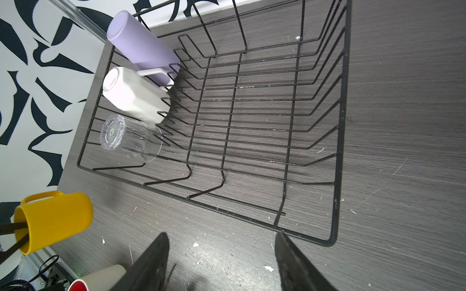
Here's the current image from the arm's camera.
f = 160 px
Prompt: Which horizontal direction must the yellow mug itself travel to be centred in the picture?
Response: right

Prompt: Where the lilac tumbler is the reference, is the yellow mug right or left of it in the photo?
Response: left

Prompt: If the robot picked up the yellow mug and carried it over to the lilac tumbler, would it move up or down in the image?
Response: up

Prompt: i'm wondering: would 7 centimeters forward take the fingertips past the yellow mug? Write 1 for yes and 0 for no.
Response: 0

Prompt: Would a 60 centimeters advance along the gripper axis leave the fingertips short of the level of the lilac tumbler? Write 1 for yes and 0 for no.
Response: 0

